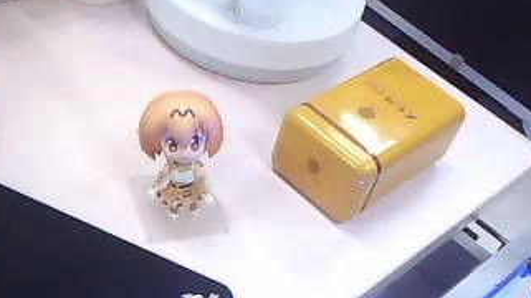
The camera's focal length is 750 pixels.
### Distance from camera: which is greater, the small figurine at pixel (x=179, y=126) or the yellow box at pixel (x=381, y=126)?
yellow box

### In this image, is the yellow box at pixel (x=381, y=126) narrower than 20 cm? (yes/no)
yes

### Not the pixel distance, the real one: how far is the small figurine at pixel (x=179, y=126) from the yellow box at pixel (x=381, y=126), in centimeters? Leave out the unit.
16.9

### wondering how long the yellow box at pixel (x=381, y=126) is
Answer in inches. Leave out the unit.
5.7

